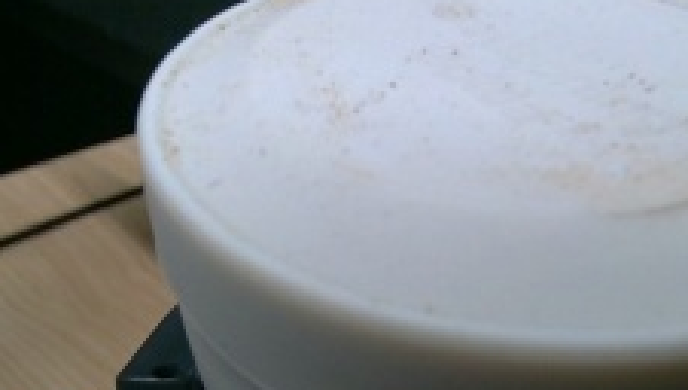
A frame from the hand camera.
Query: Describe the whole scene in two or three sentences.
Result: A large, round white object with brownish specks on its top fills most of the view. Part of a dark object shows beneath it at the lower left, next to a light brown wood-look surface. The upper left corner is very dark.
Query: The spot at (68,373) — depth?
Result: 14.7 inches
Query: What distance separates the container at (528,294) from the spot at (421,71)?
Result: 1.1 inches
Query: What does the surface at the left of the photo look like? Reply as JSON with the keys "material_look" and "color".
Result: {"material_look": "wood grain", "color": "light brown"}
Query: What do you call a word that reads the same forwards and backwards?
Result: A palindrome
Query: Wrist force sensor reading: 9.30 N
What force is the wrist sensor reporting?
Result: The wrist sensor is reporting 9.30 N.
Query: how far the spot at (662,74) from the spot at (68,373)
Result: 14.9 inches
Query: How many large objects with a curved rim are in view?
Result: There is one large object with a curved rim.
